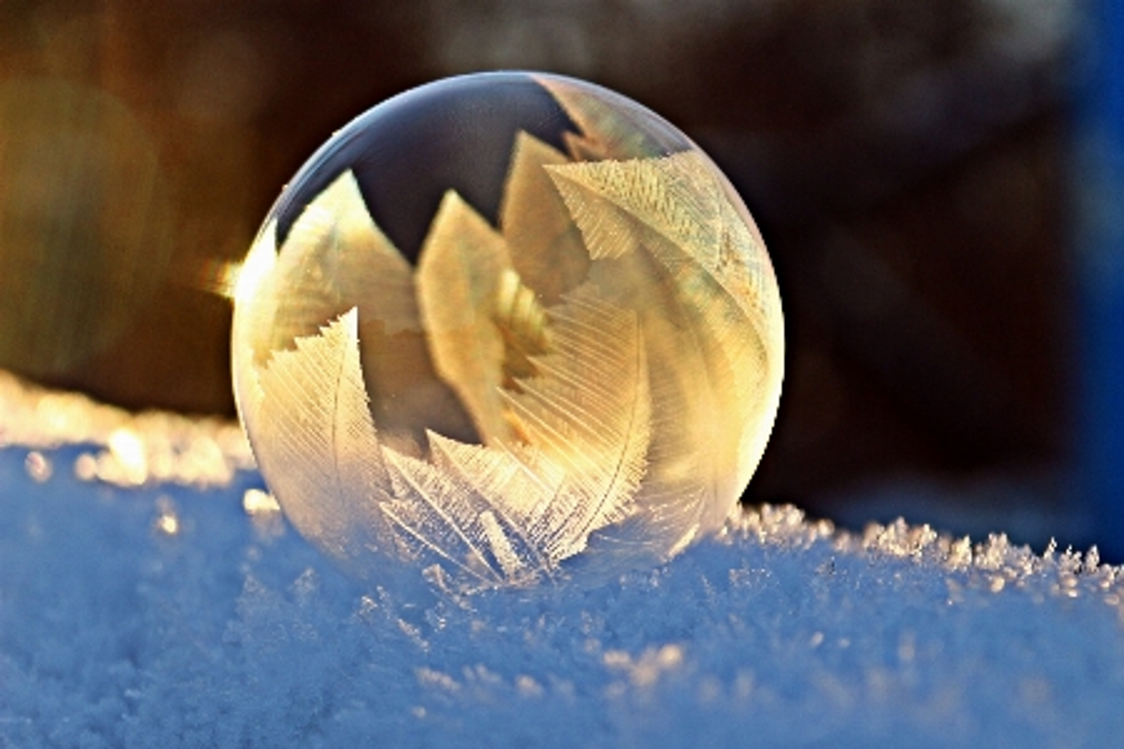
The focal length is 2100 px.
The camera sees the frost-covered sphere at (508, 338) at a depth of 18.5cm.
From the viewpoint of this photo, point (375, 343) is 18.6cm away.
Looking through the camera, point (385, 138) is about 19.2cm away.
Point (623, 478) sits 19.0cm from the camera.
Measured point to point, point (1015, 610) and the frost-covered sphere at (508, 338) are 5.3cm apart.
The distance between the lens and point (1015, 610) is 19.2cm.
